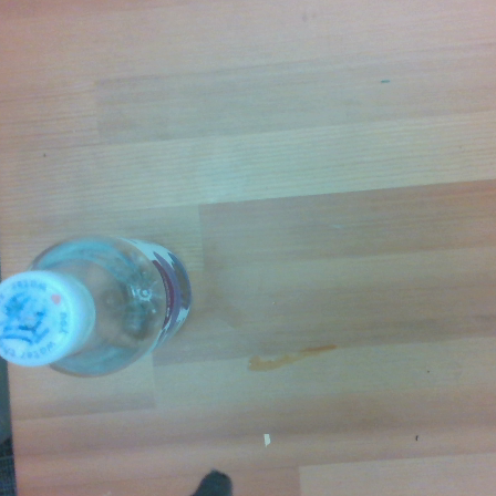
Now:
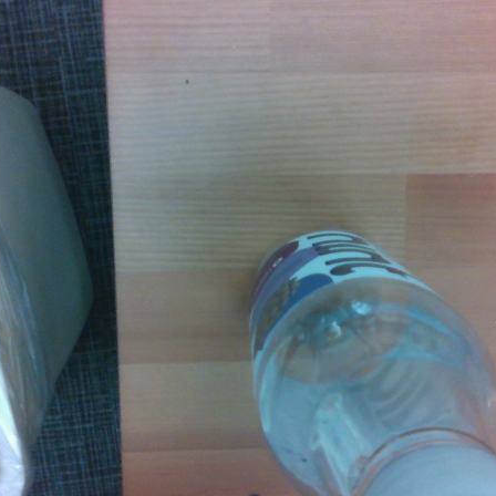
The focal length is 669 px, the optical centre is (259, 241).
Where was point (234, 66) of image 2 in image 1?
[75, 143]
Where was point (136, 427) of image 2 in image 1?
[21, 400]
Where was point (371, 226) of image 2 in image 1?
[177, 242]
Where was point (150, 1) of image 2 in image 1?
[18, 107]
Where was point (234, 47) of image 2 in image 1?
[74, 131]
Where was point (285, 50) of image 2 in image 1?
[107, 130]
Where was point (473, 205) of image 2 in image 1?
[246, 222]
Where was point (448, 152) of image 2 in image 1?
[225, 187]
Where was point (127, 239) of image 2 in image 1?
[9, 263]
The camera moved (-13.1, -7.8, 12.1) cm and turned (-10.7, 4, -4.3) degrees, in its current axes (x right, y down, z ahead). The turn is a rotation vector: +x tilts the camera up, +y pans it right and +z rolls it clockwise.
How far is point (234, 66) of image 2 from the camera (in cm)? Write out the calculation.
Same point in image 1: (75, 143)
Lens distortion: small
With the camera's turn undone = (75, 143) rotated by (10.7, -4, 4.3) degrees = (27, -10)
Parallax in x = 27 - 234 = -207 px
Pixels from centre = 27 - 259 = -232 px
Depth = (focal length * move right - pixels from centre * move ahead) / parallax = (669 * (-13.1) - (-232) * 12.1) / (-207) = (-8763.9 - (-2807.2)) / (-207) = -5956.7 / (-207) = 28.8 cm
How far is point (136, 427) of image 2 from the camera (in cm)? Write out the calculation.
Same point in image 1: (21, 400)
Lens distortion: small
With the camera's turn undone = (21, 400) rotated by (10.7, -4, 4.3) degrees = (-33, 255)
Parallax in y = 255 - 427 = -172 px
Pixels from centre = 255 - 241 = 14 px
Depth = (focal length * move down - pixels from centre * move ahead) / parallax = (669 * (-7.8) - 14 * 12.1) / (-172) = (-5218.2 - 169.4) / (-172) = -5387.6 / (-172) = 31.3 cm
